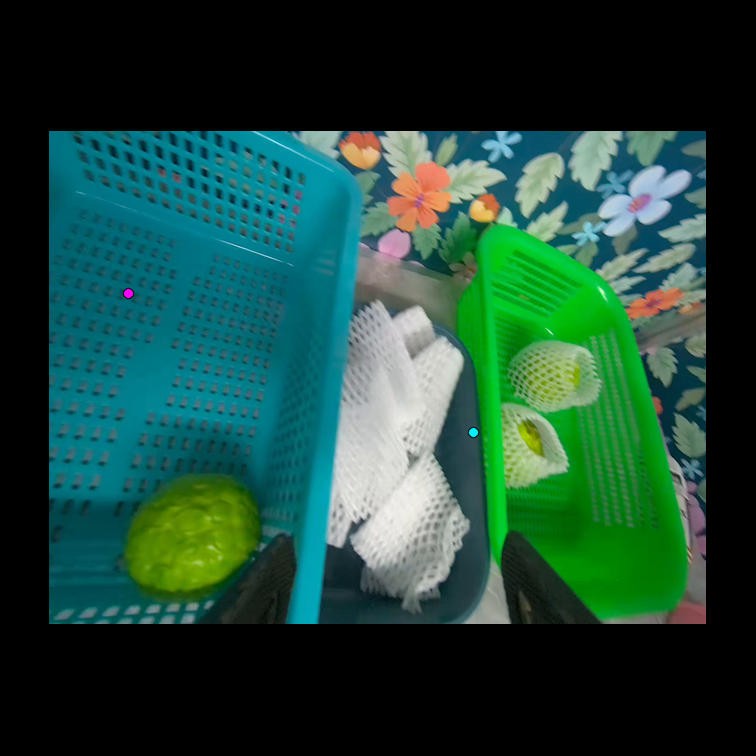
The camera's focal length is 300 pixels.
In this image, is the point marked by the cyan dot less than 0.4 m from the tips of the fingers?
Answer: Yep.
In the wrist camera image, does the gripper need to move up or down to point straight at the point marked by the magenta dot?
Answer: Up.
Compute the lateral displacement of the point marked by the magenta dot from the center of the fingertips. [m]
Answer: 0.226 m left.
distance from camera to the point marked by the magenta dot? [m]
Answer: 0.246 m.
